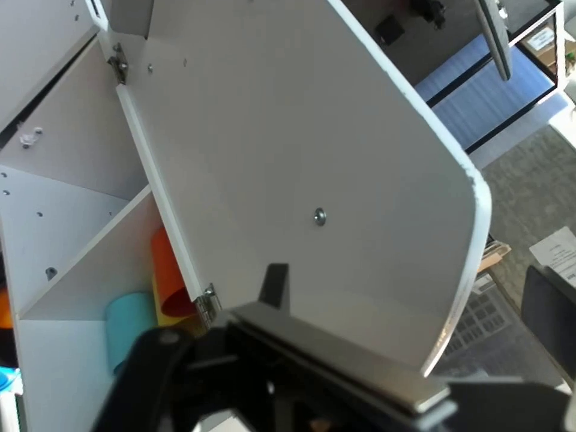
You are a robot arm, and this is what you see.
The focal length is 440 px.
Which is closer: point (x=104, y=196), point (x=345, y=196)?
point (x=345, y=196)
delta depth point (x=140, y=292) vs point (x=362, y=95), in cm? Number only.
36.4
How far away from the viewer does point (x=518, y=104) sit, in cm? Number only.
172.5
